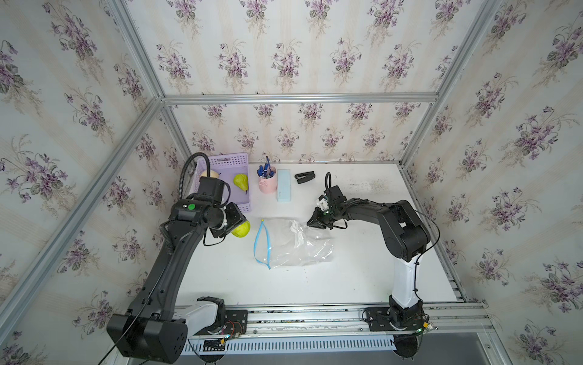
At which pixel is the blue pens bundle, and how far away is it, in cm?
(266, 171), 107.6 cm
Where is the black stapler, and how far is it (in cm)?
(305, 176), 113.9 cm
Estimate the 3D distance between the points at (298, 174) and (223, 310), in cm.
68.3
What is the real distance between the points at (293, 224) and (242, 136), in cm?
54.5
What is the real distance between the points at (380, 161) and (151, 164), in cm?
115.2
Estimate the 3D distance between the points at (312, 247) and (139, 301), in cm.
58.6
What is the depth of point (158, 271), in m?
0.411
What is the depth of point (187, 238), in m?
0.454
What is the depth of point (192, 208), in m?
0.491
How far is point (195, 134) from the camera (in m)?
1.122
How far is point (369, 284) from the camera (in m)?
0.829
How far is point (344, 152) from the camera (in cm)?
123.7
